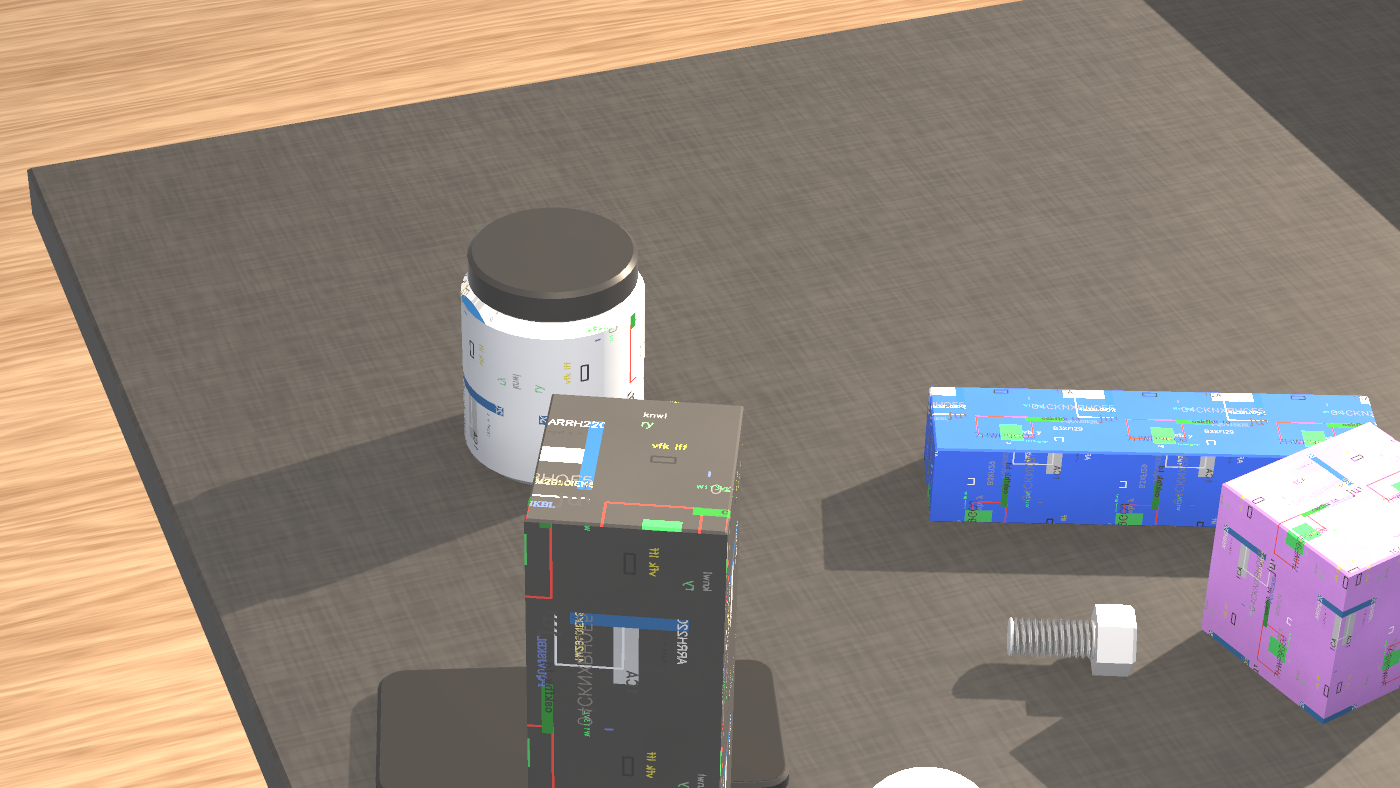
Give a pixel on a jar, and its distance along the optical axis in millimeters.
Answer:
(546, 327), 1257 millimeters

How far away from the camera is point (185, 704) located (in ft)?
7.04

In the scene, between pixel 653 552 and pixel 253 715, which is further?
pixel 253 715

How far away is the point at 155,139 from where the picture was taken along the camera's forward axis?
9.212 feet

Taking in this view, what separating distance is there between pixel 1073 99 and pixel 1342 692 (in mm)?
503

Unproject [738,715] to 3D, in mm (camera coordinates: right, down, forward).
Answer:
(15, 124, 1171)

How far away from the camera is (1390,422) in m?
1.36

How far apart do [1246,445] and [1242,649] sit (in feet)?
0.34

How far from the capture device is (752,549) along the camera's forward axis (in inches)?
50.08

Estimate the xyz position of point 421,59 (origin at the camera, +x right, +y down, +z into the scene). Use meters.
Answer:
(-0.271, -0.325, 2.947)

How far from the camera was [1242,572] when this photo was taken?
1198 millimetres

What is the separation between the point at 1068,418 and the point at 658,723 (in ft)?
1.14

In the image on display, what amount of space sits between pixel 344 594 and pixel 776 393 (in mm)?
235

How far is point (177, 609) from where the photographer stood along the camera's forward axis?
7.331ft

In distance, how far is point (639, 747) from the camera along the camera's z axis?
101.1 cm

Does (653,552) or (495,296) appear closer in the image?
(653,552)

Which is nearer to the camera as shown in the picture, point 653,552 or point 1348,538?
point 653,552

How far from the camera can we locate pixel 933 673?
3.961ft
